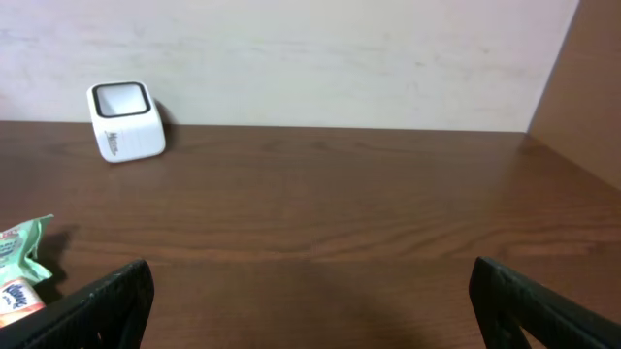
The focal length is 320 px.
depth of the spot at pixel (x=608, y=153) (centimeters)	51
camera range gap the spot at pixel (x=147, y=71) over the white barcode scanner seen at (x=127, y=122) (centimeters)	10
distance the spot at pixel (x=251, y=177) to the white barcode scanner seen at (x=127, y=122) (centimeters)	19
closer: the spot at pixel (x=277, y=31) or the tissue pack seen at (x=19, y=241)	tissue pack seen at (x=19, y=241)
